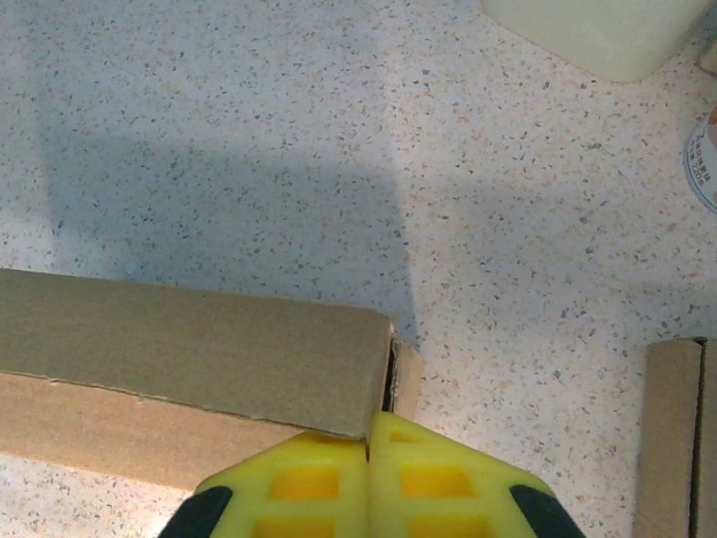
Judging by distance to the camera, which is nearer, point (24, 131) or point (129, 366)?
point (129, 366)

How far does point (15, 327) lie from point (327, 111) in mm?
218

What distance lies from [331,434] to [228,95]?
0.901ft

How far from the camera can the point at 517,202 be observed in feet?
0.816

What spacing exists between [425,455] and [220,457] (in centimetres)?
4.5

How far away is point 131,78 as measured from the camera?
314 mm

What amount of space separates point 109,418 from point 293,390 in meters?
0.043

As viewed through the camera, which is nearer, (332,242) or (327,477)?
(327,477)

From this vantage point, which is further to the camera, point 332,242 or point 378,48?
point 378,48

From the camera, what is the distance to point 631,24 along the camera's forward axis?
0.714ft

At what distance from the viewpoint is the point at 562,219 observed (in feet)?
0.794

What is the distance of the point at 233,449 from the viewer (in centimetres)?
8.7

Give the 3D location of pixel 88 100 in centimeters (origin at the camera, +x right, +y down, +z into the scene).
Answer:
(-19.1, -11.9, 31.6)

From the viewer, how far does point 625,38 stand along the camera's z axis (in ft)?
0.740

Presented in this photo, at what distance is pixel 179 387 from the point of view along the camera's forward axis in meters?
0.083

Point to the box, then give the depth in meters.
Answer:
(189, 337), 0.096 meters

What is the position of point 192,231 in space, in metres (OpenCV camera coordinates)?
(-0.102, -0.023, 0.278)

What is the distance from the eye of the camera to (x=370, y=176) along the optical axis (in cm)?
26.6
